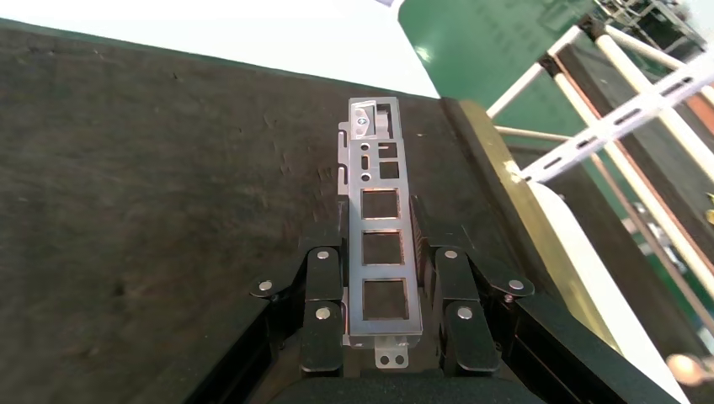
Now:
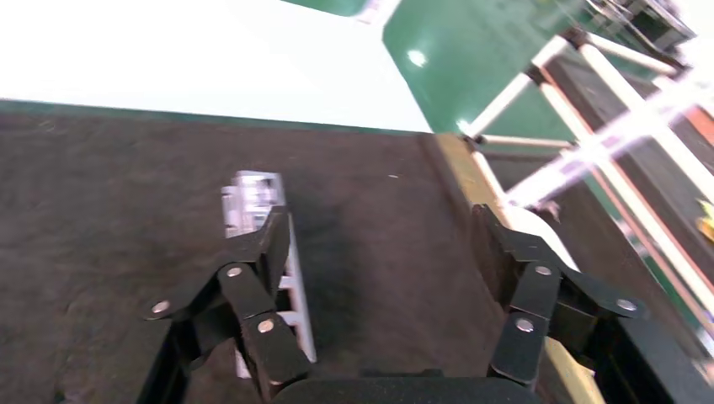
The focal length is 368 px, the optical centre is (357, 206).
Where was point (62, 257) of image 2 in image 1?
[116, 170]
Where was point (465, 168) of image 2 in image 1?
[486, 133]
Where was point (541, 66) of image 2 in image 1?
[556, 55]
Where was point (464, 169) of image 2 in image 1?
[485, 134]
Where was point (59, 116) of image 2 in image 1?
[107, 47]
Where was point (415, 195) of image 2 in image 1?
[440, 153]
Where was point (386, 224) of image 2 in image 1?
[414, 176]
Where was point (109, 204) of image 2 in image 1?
[156, 129]
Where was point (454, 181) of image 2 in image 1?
[476, 144]
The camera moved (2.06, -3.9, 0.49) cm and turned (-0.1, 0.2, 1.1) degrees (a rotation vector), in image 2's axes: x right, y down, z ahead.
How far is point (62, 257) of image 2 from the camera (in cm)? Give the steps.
In image 1: (116, 170)
Lens distortion: small
With the camera's turn undone = (116, 170) rotated by (0.1, -0.2, -1.1) degrees = (113, 174)
Disparity in y = 174 - 257 = -83 px
Pixels from centre = 174 - 206 = -32 px
Depth = (focal length * move down - pixels from centre * move ahead) / disparity = (368 * (-3.9) - (-32) * 0.49) / (-83) = (-1435.2 - (-15.68)) / (-83) = -1419.52 / (-83) = 17.1 cm
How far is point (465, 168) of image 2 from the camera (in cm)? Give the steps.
In image 1: (486, 133)
Lens distortion: small
With the camera's turn undone = (486, 133) rotated by (0.1, -0.2, -1.1) degrees = (483, 130)
Disparity in y = 130 - 168 = -38 px
Pixels from centre = 130 - 206 = -76 px
Depth = (focal length * move down - pixels from centre * move ahead) / disparity = (368 * (-3.9) - (-76) * 0.49) / (-38) = (-1435.2 - (-37.24)) / (-38) = -1397.96 / (-38) = 36.8 cm
